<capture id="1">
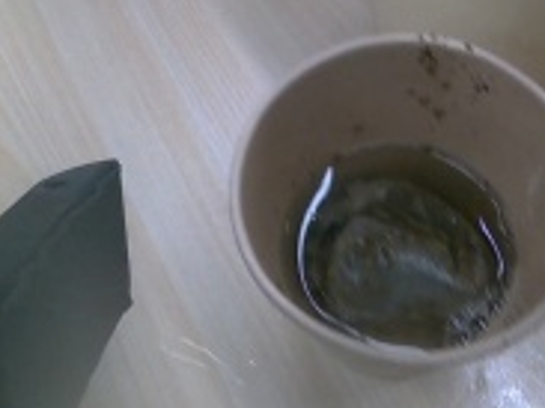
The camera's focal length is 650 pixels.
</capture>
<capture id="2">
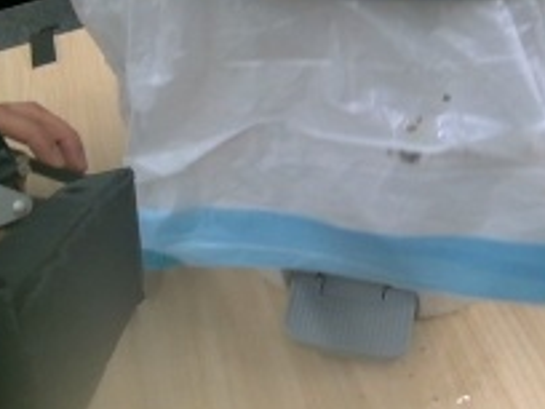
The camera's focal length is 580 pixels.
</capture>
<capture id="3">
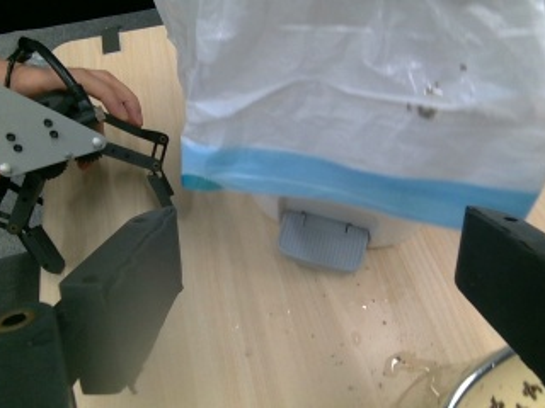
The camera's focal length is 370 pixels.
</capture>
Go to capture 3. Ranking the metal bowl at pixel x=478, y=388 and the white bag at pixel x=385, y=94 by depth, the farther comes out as the metal bowl.
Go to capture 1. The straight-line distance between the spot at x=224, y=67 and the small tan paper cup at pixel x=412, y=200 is 11cm.
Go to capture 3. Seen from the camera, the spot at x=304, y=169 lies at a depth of 16cm.
